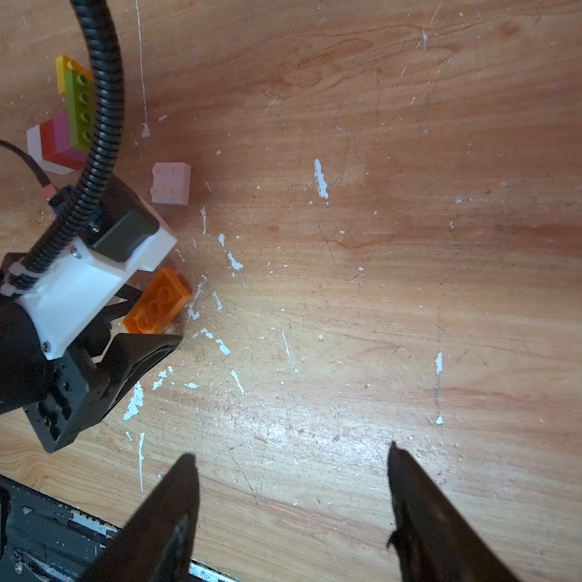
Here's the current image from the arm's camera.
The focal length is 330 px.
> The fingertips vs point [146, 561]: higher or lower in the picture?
Higher.
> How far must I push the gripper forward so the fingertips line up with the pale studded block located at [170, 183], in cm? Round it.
Approx. 22 cm.
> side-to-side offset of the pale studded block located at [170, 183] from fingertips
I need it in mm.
108 mm left.
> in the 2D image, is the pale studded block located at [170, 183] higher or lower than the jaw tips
Higher.
